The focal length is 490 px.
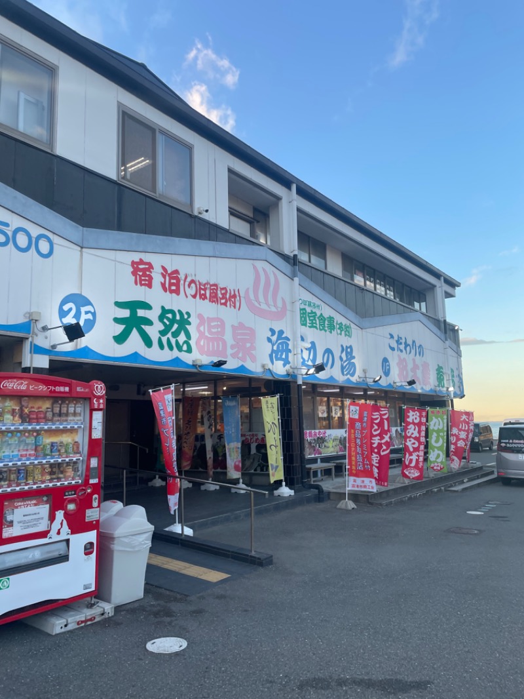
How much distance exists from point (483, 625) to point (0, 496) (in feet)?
15.9

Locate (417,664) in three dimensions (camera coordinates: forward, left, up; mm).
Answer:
(4105, -1304, -2639)

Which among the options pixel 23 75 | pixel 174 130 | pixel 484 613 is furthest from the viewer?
pixel 174 130

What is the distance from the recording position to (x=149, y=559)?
282 inches

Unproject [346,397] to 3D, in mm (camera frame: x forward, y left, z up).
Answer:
(17094, -2961, -1658)

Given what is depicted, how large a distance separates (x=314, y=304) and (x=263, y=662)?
10825mm

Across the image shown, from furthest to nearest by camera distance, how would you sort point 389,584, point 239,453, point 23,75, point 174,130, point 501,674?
point 239,453
point 174,130
point 23,75
point 389,584
point 501,674

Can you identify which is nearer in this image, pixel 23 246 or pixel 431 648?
pixel 431 648

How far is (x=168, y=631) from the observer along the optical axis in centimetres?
482

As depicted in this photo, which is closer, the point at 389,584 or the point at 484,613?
the point at 484,613

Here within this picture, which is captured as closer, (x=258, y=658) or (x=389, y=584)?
(x=258, y=658)

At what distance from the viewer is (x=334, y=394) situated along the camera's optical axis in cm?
1642

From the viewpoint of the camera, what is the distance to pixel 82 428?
17.6 ft

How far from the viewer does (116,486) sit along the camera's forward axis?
13188 mm

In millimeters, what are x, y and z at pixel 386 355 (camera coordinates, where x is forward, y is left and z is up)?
(17938, -4547, -204)

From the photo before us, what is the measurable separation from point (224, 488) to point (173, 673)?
9493 mm

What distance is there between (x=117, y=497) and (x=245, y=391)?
4538mm

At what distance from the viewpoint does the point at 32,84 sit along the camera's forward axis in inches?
321

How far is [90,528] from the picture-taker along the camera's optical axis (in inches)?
203

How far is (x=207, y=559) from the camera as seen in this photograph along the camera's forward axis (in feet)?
23.8

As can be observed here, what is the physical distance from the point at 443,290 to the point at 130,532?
22.2 meters

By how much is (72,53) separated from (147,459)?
11.2m

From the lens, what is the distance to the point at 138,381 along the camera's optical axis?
14.6 meters
